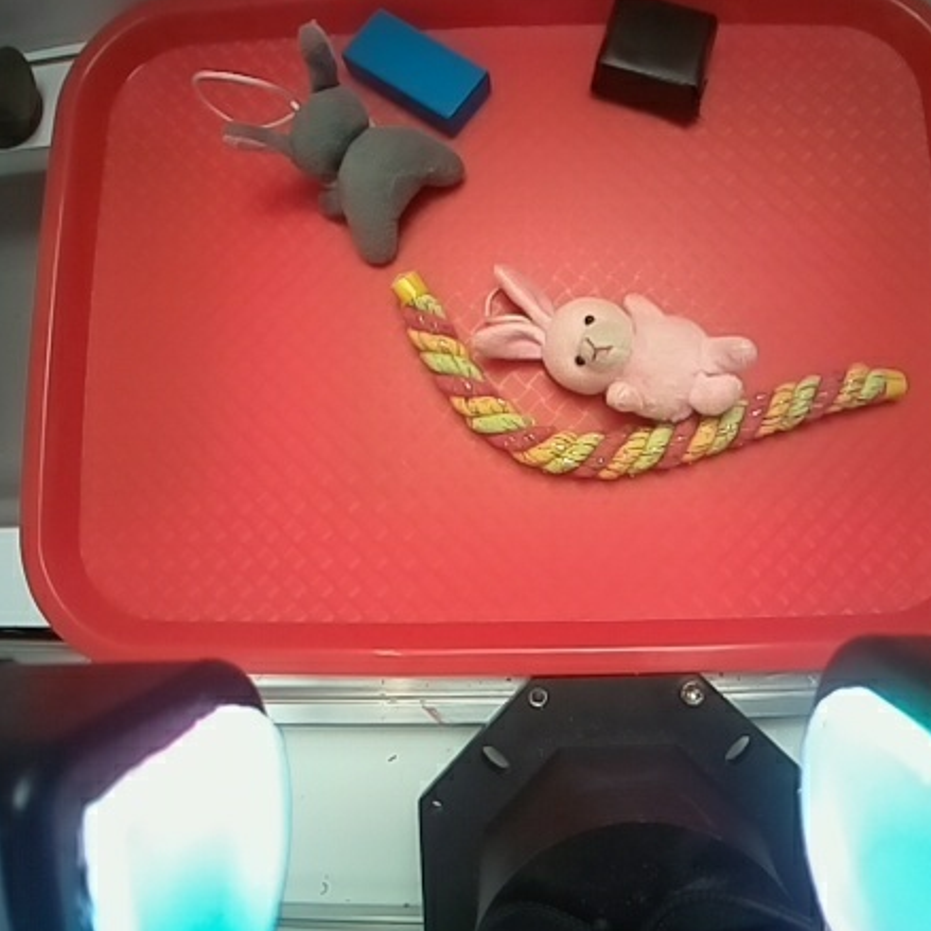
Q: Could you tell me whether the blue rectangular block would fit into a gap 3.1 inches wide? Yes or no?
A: Yes.
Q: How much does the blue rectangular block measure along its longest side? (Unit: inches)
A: Approximately 2.7 inches.
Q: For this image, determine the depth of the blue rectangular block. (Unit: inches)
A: Approximately 12.6 inches.
